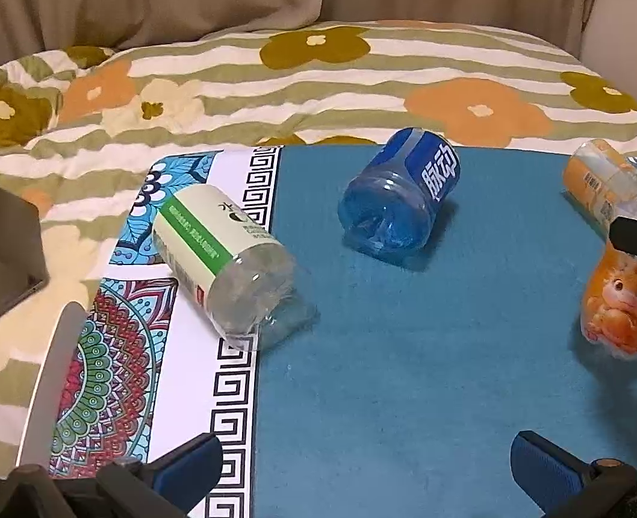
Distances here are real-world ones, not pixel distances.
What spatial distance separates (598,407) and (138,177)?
29.18 inches

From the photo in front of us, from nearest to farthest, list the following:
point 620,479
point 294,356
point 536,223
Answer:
point 620,479
point 294,356
point 536,223

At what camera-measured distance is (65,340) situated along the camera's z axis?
25.2 centimetres

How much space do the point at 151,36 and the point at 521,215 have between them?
4.605 ft

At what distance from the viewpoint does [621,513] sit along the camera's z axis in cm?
6.7

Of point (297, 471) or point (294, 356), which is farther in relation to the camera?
point (294, 356)

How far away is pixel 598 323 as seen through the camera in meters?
0.213

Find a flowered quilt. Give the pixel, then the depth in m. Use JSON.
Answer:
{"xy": [315, 79], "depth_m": 0.909}

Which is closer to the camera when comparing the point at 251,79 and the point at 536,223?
the point at 536,223

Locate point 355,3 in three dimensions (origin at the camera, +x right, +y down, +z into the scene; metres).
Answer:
(0.094, -0.825, 1.272)

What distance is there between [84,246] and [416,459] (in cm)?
60.9

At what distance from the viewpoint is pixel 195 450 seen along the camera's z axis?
0.386ft

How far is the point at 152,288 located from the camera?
311 millimetres

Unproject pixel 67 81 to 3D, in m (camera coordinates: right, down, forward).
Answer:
(-0.744, -0.552, 1.105)

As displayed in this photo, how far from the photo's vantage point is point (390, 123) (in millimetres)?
782

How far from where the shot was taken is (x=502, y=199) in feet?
1.163

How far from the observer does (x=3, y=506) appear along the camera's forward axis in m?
0.066

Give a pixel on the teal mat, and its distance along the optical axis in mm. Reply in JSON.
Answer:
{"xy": [435, 338], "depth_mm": 268}

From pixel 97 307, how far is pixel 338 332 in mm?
172

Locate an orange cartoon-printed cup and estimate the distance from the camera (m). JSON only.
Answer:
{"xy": [629, 308], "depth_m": 0.197}
